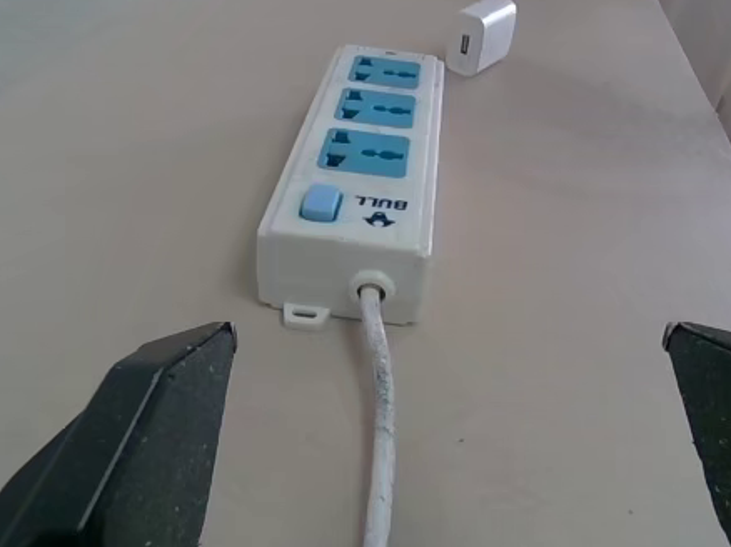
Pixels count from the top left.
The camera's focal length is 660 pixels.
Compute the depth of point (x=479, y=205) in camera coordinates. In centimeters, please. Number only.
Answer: 28.2
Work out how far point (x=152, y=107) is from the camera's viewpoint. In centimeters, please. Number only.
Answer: 33.3
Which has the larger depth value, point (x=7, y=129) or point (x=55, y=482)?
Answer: point (x=7, y=129)
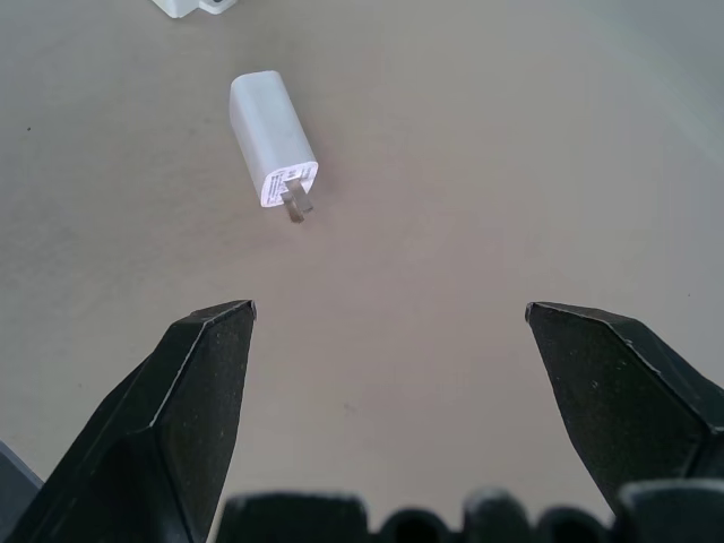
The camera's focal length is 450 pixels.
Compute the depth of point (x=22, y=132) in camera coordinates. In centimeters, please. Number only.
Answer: 17.8
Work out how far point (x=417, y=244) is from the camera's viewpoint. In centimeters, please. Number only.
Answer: 22.6
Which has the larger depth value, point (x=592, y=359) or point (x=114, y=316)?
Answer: point (x=114, y=316)
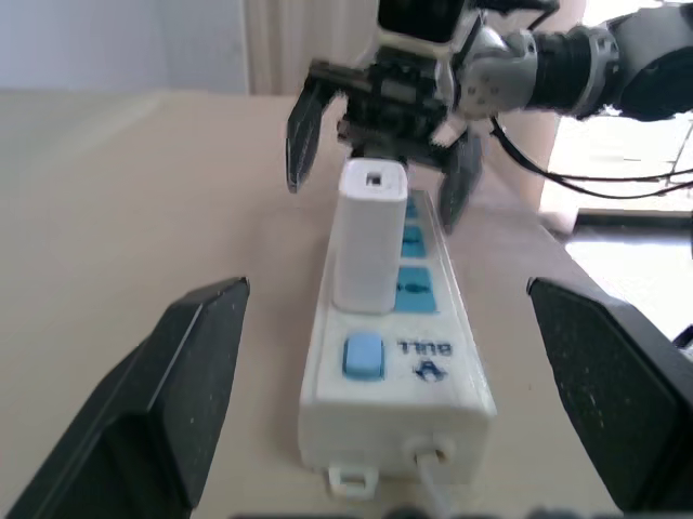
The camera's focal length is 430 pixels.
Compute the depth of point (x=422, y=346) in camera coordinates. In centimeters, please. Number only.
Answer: 12.5
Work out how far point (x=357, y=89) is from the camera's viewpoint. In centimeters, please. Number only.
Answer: 20.4
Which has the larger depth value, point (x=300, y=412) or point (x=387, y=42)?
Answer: point (x=387, y=42)
